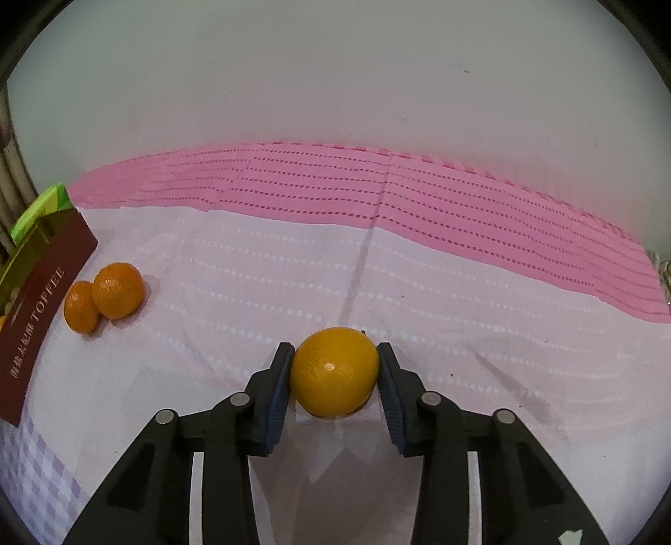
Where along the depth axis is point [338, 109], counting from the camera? 24.1 cm
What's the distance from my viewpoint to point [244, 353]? 12.5 cm
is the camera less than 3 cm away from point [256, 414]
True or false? false
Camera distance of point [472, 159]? 24.3 cm
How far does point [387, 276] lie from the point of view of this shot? 15.2 cm
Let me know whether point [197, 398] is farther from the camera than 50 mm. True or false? true
